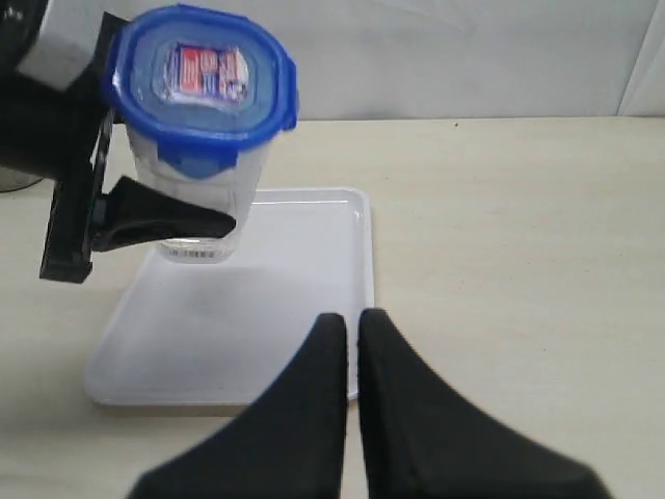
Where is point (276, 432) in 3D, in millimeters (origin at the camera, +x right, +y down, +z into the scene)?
(-7, 26, 67)

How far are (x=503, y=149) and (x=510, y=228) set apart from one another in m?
0.169

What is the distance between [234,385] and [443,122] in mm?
473

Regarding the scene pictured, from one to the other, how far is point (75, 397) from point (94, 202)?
0.534 feet

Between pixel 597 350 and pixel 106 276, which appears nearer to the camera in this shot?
pixel 597 350

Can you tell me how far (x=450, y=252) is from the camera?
1.484ft

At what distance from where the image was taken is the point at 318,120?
0.695 metres

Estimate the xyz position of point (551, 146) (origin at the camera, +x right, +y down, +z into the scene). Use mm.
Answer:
(263, -101, 616)

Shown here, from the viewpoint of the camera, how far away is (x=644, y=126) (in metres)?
0.655

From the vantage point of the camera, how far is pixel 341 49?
0.631 metres

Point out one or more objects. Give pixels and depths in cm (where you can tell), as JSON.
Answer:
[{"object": "container", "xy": [204, 104]}, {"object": "lid", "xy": [203, 78]}, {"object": "tray", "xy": [240, 333], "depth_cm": 38.2}]

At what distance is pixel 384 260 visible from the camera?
444mm

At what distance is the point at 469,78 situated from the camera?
0.648 meters

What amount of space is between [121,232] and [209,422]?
13.6 cm

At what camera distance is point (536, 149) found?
0.609m

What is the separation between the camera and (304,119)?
69.5 cm

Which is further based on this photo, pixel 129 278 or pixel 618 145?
pixel 618 145

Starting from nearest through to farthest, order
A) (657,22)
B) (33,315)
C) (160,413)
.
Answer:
1. (160,413)
2. (33,315)
3. (657,22)
